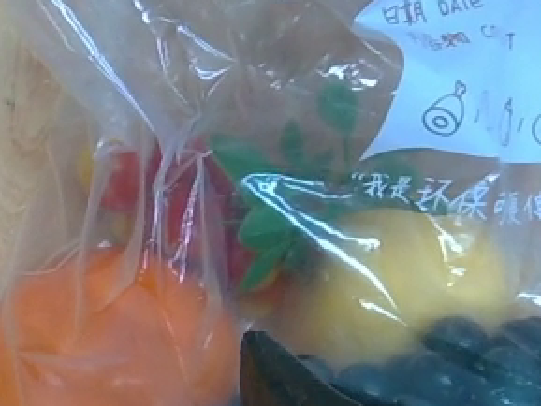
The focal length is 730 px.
Question: From the camera, how far is the point at (491, 161)? Use inches. No need to be exact.
Answer: approx. 7 inches

Question: Say which is more distant from the camera: the point at (81, 55) or the point at (29, 79).
Answer: the point at (29, 79)

Question: What's the distance from my viewpoint to the point at (350, 57)? Use inches. No need to be exact.
Answer: approx. 7 inches

Question: whats closer to the camera the point at (216, 390) or the point at (218, 8)
Answer: the point at (218, 8)

Question: So how far is the point at (216, 390) from the point at (29, 79)? Use inches. No need to be exact.
Answer: approx. 5 inches

Question: Depth estimate for the point at (160, 328), please. Use inches. No need to be exact.
Answer: approx. 8 inches

Question: Estimate how far the point at (81, 55) lies from the point at (160, 328) in the physical scene. Use inches. No need to be exact.
Answer: approx. 3 inches

